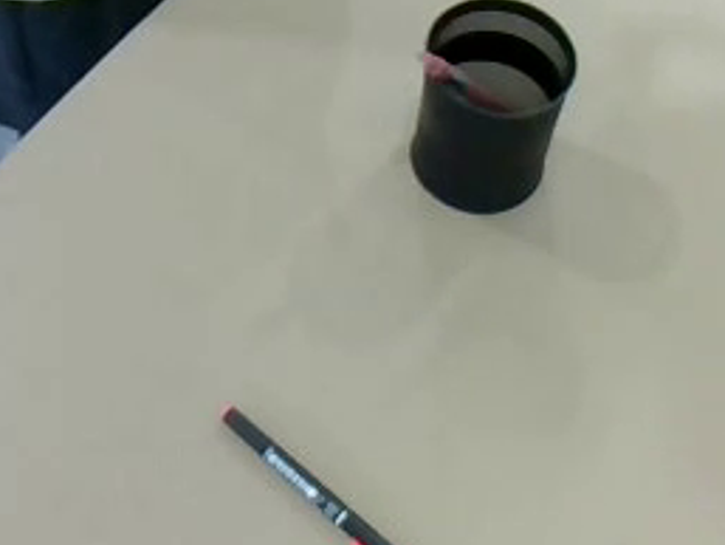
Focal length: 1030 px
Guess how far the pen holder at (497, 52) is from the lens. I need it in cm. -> 55.5 centimeters from the camera.
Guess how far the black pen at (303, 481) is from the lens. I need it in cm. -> 53.2 centimeters from the camera.
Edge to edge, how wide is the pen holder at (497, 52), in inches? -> Around 2.9 inches across.
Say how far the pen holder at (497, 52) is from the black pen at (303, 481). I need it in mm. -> 266 millimeters or so.
